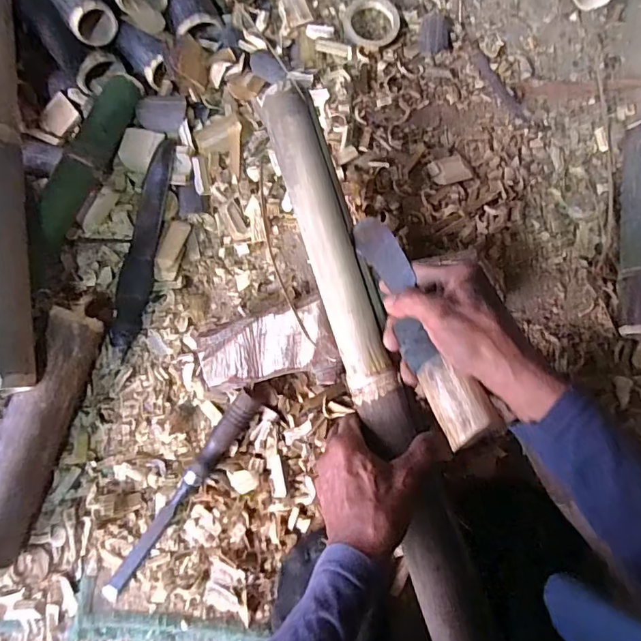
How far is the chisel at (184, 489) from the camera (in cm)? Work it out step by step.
Edges: (259, 386), (109, 601)
Physical size ≈ 27.0 cm
Size in pixels = √((259 − 109)² + (601 − 386)²) = 262 px
Focal length ≈ 480 px
Distance from the camera = focal length × physical size / size in pixels = 480 × 27.0 / 262 = 49.5 cm
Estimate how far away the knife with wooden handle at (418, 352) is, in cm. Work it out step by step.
Edges: (354, 225), (480, 440)
Physical size ≈ 21.3 cm
Size in pixels = √((480 − 354)² + (440 − 225)²) = 249 px
Distance from the camera = focal length × physical size / size in pixels = 480 × 21.3 / 249 = 41.1 cm
